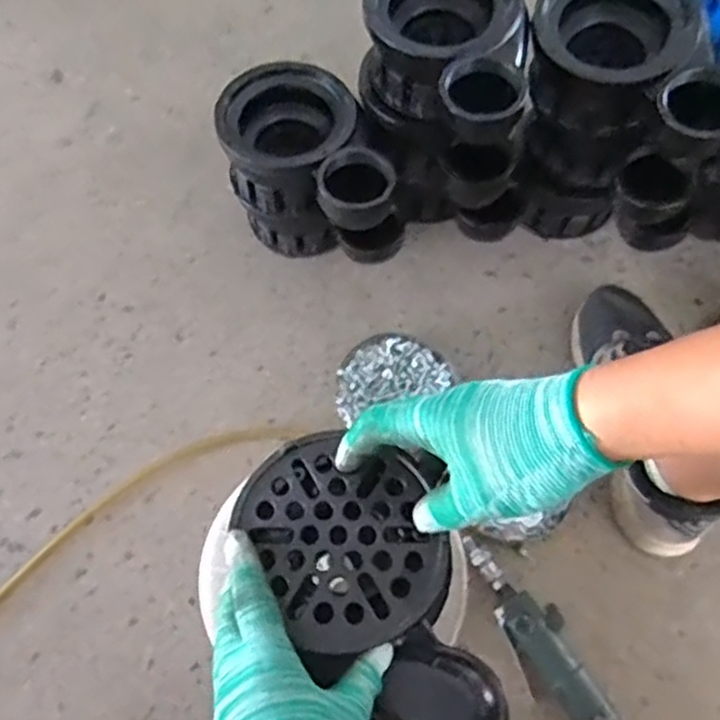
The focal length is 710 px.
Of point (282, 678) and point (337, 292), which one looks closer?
point (282, 678)

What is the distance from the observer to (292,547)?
1.438 ft

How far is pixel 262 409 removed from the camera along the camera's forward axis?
2.613 feet

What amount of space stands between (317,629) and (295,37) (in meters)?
0.831

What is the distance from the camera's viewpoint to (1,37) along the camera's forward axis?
110.3 centimetres

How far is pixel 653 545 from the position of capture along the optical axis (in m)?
0.712

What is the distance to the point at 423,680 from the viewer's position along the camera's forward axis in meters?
0.446

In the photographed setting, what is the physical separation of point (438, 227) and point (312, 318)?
19.3 centimetres

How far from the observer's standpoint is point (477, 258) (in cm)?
86.2

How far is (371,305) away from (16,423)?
0.428 metres

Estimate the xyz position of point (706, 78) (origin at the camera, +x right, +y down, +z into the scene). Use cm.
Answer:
(29.3, -23.9, 61.5)

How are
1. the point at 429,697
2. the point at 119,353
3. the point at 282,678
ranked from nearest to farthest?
the point at 282,678 < the point at 429,697 < the point at 119,353

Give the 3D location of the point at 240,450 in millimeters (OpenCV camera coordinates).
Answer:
(-130, 99, 772)

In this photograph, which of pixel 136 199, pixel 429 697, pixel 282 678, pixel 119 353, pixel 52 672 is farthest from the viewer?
pixel 136 199

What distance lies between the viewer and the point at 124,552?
0.748 metres

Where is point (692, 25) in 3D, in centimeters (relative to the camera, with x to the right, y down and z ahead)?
(30.2, -30.3, 65.9)

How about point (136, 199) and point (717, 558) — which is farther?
point (136, 199)

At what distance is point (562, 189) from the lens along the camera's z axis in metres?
0.834

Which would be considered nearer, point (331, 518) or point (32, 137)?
point (331, 518)

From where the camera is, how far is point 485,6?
70.0 centimetres

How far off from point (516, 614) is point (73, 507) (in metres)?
0.477

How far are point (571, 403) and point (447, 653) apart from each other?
204mm

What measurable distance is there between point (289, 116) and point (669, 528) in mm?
571
